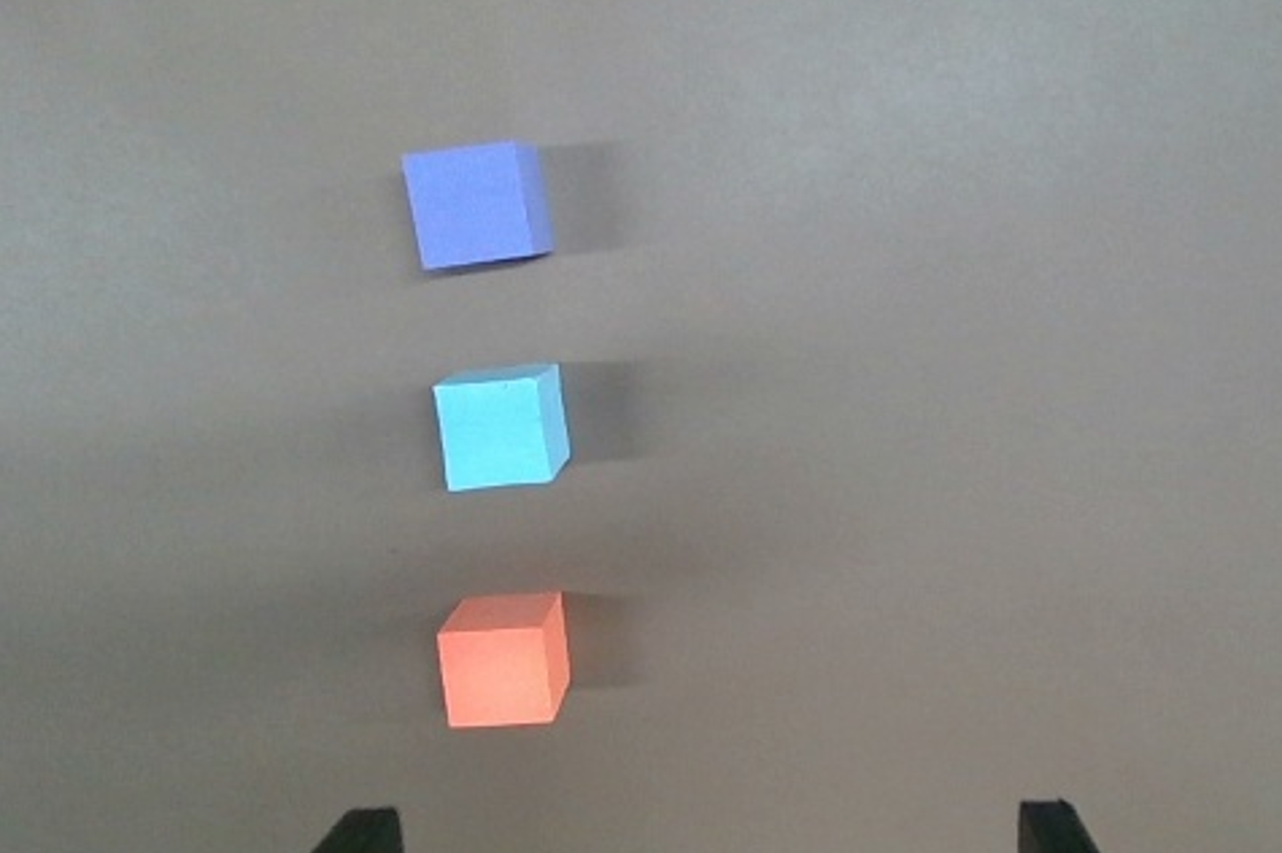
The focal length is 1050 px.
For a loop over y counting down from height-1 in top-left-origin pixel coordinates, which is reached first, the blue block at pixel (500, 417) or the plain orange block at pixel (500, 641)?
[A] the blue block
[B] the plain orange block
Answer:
B
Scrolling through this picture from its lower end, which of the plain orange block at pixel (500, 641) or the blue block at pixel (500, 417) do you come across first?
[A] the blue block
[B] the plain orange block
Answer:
B
